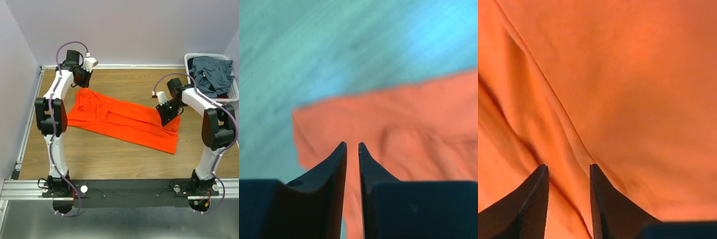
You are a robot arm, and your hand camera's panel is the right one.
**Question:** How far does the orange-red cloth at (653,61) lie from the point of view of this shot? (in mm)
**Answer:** About 144 millimetres.

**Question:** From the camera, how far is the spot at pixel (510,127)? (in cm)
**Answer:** 18.8 centimetres.

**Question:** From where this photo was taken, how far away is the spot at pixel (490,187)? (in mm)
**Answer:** I'd estimate 217 millimetres.

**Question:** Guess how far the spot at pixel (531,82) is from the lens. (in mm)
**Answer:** That's 167 millimetres.

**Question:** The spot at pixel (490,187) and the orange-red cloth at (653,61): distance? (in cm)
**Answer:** Just about 15.0 centimetres.

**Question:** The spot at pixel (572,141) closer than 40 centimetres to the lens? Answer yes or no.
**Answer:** yes

